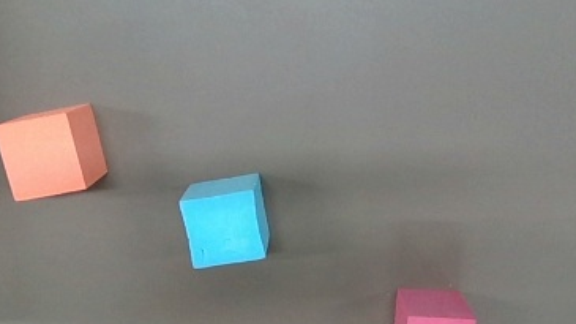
- Sorting the image centre and the orange cube at (x=49, y=154) by x ascending, which comes first, the object or the centre?
- The object.
- If I pad the canvas so the orange cube at (x=49, y=154) ends up centred, which side needs the extra padding, left or right?
- Left.
